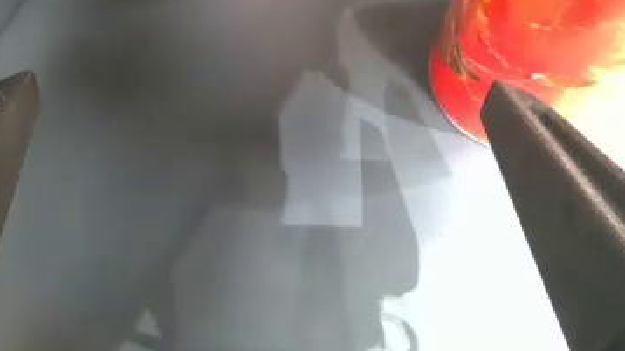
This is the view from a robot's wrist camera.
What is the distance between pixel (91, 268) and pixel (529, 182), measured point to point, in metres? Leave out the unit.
0.182

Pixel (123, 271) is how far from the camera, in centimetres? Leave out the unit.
23.3

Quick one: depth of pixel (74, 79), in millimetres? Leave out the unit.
256

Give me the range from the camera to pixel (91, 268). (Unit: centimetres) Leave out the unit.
23.5

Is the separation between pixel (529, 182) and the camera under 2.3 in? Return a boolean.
False

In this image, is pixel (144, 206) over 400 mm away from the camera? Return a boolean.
False

